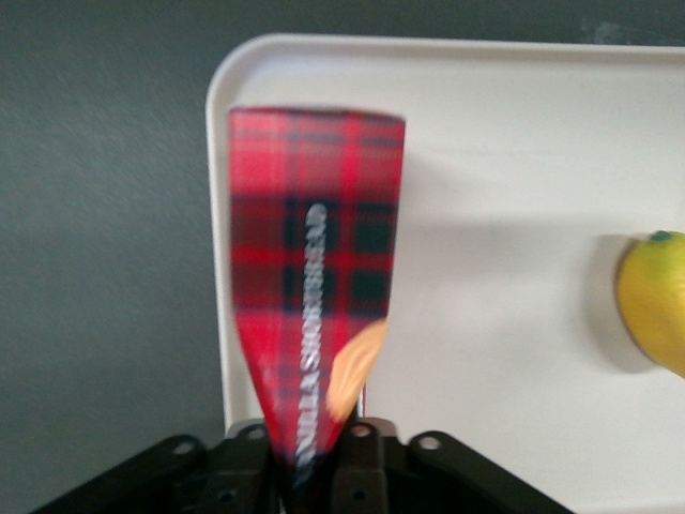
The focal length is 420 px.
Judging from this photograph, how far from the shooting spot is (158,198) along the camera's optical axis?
0.646 ft

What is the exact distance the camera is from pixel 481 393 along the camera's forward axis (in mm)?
230

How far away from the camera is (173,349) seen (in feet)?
0.686

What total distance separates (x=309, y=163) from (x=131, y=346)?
0.546 feet

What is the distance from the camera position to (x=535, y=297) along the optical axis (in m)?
0.224

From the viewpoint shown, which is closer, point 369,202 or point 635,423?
point 369,202

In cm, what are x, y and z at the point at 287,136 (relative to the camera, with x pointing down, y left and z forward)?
(-2.7, 1.2, 8.8)

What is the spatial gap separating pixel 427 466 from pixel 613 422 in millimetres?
202

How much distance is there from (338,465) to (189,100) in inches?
6.72

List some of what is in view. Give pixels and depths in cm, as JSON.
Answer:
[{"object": "box", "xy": [317, 237], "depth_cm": 9.2}, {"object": "beige tray", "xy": [514, 140], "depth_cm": 20.9}]

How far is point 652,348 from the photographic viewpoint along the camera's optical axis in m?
0.214

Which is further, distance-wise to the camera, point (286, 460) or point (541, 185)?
point (541, 185)

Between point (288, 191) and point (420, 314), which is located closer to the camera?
point (288, 191)

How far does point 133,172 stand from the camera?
19.4cm

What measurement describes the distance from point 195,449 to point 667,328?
21.4 cm

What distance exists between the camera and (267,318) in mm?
95

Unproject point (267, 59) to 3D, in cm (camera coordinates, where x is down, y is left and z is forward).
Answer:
(-9.3, 3.6, 19.0)

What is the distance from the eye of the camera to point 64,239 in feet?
0.641
